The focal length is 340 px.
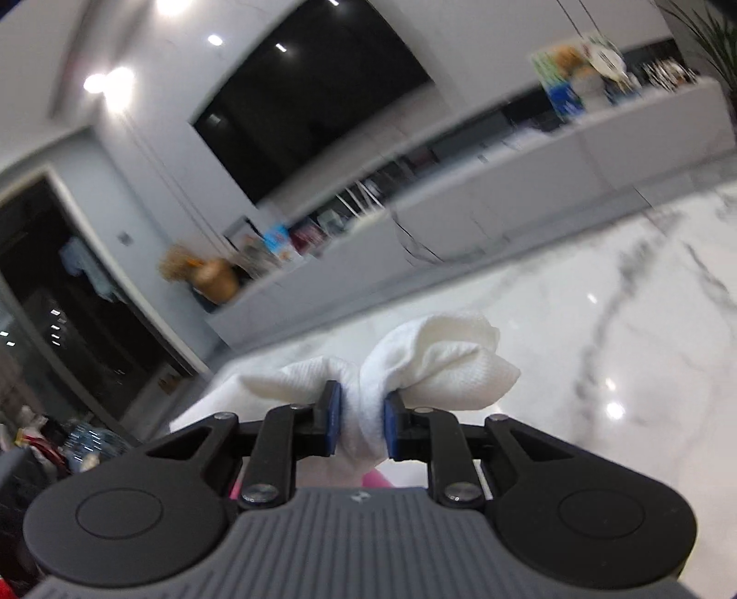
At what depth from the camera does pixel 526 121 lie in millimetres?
1238

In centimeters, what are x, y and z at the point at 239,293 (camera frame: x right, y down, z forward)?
(-87.7, -13.1, 236.9)

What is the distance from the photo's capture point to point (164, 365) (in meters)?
2.816

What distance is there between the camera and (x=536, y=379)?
25.3 cm

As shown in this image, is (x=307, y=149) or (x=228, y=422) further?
(x=307, y=149)

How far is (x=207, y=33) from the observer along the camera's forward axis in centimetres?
130.7

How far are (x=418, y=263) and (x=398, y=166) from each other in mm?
487

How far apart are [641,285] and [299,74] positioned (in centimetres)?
160.9

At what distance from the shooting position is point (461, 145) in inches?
56.01

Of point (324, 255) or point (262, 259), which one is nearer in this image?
point (324, 255)

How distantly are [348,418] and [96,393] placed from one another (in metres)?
3.384

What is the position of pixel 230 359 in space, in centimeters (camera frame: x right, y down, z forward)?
(-97.6, 35.1, 240.8)

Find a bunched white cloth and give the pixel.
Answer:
(438, 364)

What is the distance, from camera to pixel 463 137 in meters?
1.392

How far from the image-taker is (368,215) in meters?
1.627

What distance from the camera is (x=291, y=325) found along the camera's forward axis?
2100mm

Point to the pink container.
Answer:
(378, 482)

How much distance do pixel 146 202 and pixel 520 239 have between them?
2.653 metres

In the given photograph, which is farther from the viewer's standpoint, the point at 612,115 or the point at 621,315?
the point at 612,115
